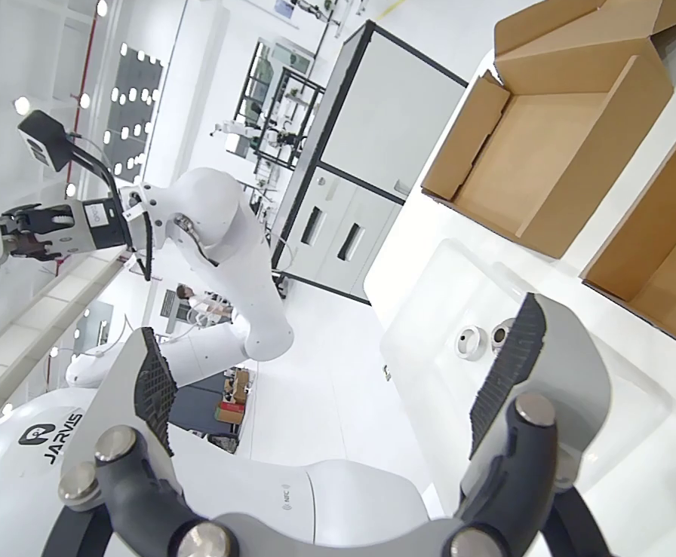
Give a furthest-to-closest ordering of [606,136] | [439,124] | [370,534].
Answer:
[439,124]
[370,534]
[606,136]

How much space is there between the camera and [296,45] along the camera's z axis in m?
5.570

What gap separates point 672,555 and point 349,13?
6328mm

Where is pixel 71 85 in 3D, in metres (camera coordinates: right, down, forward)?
(-3.611, -2.593, 4.959)

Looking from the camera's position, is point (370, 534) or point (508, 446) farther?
point (370, 534)

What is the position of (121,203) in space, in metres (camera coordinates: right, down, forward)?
(-0.243, -0.081, 0.409)

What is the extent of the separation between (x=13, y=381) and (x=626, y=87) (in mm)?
6217

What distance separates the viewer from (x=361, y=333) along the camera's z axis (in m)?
2.825

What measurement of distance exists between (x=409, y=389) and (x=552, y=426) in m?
0.419

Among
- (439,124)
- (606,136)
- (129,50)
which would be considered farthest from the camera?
(129,50)

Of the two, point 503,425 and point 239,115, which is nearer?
point 503,425

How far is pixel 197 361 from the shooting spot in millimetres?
547

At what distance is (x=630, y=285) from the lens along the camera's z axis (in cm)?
31.9

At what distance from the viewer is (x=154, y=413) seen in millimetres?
90

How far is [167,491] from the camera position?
64mm

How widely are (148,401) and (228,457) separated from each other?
0.480m

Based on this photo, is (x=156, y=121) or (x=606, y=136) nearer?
(x=606, y=136)

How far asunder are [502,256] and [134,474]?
0.532 m

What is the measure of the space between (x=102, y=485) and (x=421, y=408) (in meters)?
0.417

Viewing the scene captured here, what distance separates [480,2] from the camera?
2630 millimetres

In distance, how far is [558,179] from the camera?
384 millimetres

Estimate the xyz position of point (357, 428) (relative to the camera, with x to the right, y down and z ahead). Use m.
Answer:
(0.106, 1.017, 2.342)

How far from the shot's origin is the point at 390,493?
1.677 ft
